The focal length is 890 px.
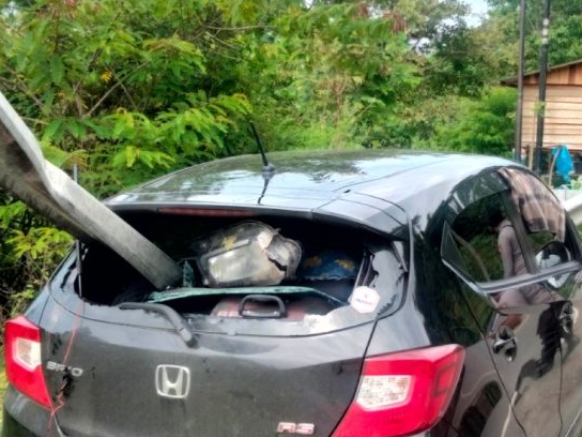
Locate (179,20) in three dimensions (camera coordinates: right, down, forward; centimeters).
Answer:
(-88, -155, 705)

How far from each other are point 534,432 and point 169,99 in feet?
15.3

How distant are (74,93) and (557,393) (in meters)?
4.33

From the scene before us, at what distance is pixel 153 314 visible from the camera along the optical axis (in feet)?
9.62

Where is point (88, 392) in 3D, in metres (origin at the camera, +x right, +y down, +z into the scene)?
(-0.67, 0.58, 2.96)

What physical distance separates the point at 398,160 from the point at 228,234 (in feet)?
3.39

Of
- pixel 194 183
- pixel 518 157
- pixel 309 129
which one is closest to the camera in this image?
pixel 194 183

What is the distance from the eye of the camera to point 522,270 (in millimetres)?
3861

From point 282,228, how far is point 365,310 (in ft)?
1.97

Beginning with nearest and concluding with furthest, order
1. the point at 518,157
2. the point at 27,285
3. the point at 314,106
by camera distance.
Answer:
the point at 27,285, the point at 314,106, the point at 518,157

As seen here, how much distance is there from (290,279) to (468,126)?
23605mm

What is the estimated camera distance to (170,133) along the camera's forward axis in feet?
21.7

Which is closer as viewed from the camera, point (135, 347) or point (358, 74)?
point (135, 347)

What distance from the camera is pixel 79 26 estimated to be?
630 centimetres

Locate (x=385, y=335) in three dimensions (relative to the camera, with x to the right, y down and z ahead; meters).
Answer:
(0.29, 0.36, 2.71)

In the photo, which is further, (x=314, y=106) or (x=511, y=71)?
(x=511, y=71)

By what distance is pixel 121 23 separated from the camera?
22.4 feet

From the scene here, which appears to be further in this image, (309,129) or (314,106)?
(314,106)

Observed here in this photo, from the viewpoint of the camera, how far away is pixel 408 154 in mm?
4092

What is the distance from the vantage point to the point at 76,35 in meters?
6.34

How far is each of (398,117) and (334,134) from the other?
1205cm

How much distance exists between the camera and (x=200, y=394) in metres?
2.78

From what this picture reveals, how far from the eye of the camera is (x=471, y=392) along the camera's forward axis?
2889 millimetres
